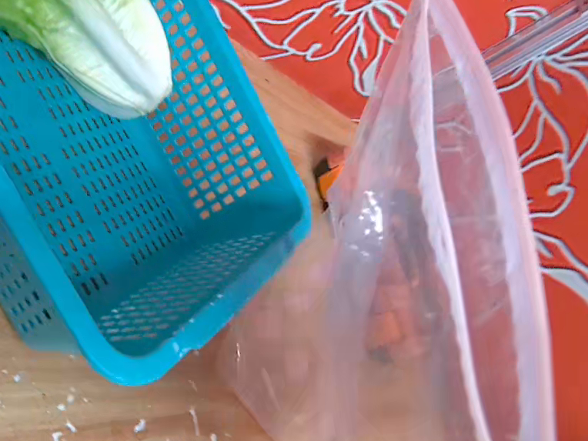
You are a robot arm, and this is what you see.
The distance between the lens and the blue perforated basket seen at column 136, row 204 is 42.2 cm.
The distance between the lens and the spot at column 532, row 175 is 83.3 cm.
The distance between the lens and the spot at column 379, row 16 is 73.8 cm.
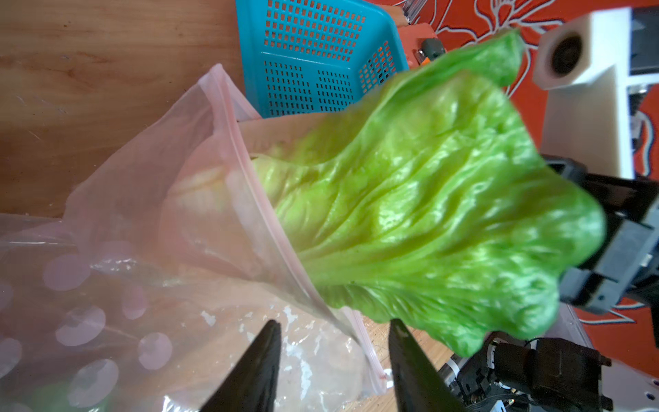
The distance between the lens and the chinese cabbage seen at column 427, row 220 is 8.4 cm.
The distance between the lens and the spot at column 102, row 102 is 28.4 cm.
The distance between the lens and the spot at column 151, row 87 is 31.3 cm.
